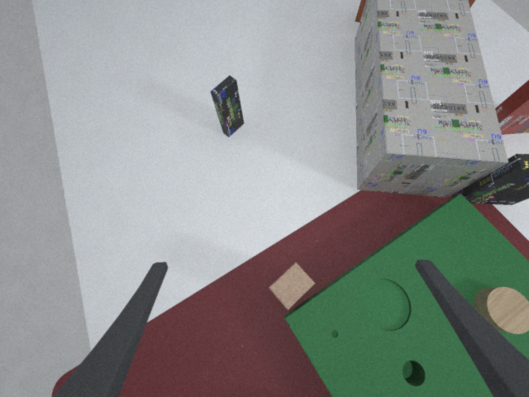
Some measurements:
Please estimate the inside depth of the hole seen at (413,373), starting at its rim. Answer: ~0.019 meters
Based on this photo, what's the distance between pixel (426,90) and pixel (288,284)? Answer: ~0.198 meters
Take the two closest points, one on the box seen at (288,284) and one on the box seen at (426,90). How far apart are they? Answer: ~0.109 meters
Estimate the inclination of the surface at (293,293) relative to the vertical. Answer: ~90°
